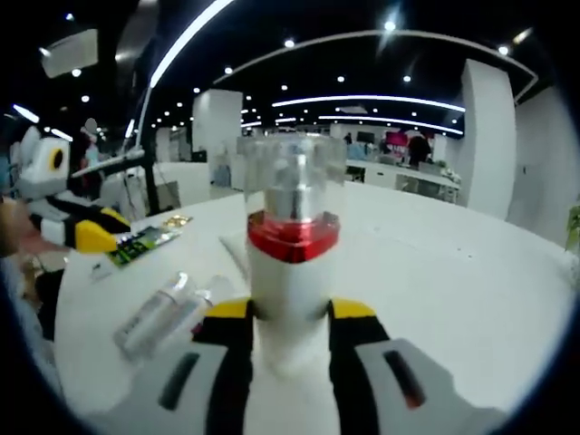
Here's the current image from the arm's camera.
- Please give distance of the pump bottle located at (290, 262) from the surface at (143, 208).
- approx. 186.7 cm
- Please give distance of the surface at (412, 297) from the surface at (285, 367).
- approx. 18.3 cm
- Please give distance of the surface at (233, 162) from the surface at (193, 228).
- approx. 364.5 cm
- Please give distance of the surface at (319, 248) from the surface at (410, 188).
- approx. 310.1 cm
